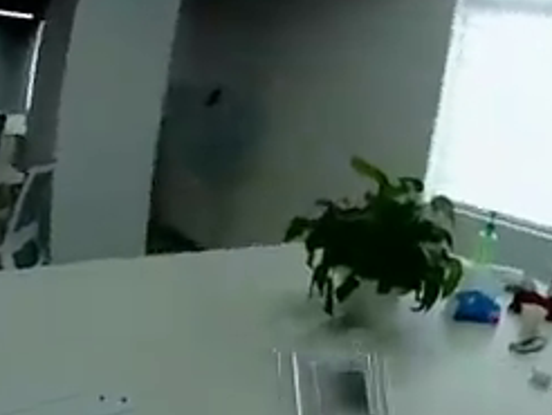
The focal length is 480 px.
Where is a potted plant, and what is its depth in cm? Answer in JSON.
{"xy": [382, 243], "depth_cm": 98.7}
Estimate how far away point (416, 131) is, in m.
2.60
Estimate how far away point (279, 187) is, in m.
3.15
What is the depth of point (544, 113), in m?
2.22
